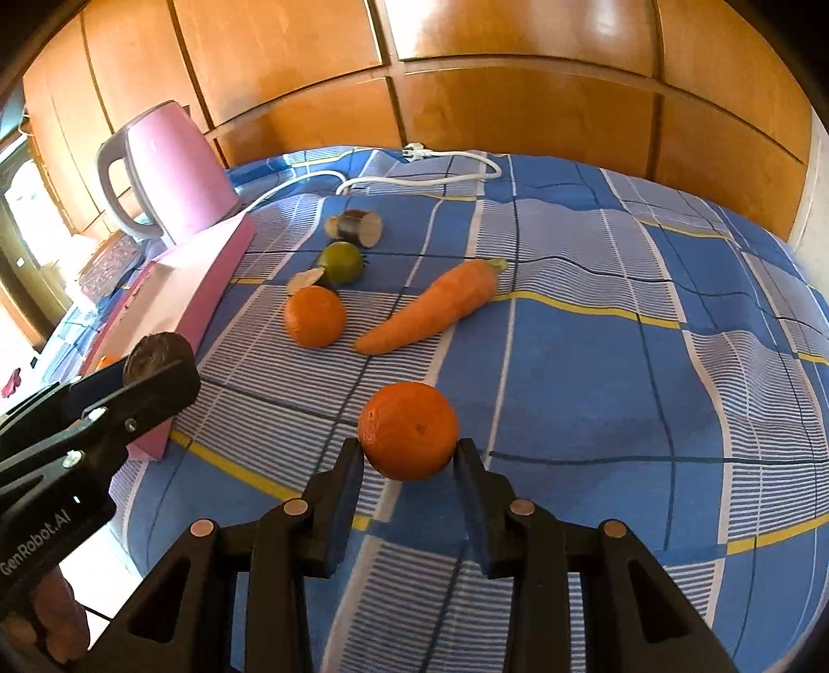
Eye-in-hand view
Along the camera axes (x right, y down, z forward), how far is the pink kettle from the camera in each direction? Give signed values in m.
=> (-0.314, -0.242, 0.312)
